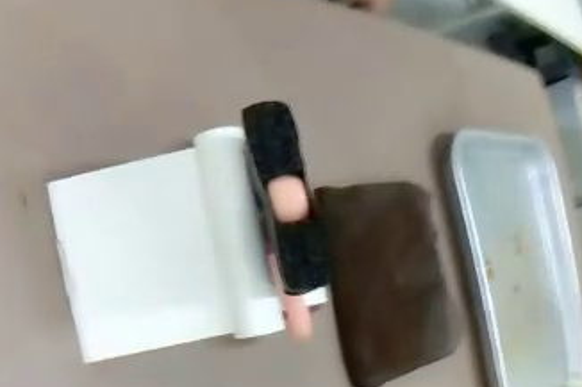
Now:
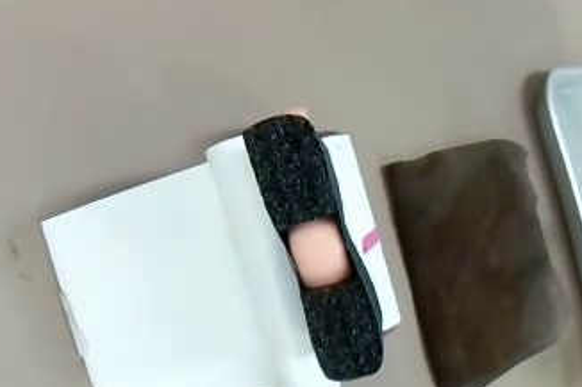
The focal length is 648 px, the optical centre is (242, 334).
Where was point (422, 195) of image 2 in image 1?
[344, 215]
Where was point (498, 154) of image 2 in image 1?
[407, 194]
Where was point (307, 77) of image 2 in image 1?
hidden
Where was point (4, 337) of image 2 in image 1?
[8, 272]
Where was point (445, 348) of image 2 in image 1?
[357, 343]
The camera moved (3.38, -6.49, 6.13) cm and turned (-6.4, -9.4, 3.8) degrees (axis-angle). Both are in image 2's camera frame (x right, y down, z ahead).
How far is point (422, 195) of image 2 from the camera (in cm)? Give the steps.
Same point in image 1: (344, 215)
Lens distortion: too large to triangulate
Estimated depth ≈ 40.4 cm
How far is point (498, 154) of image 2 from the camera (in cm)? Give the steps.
Same point in image 1: (407, 194)
Lens distortion: too large to triangulate
Estimated depth ≈ 45.2 cm
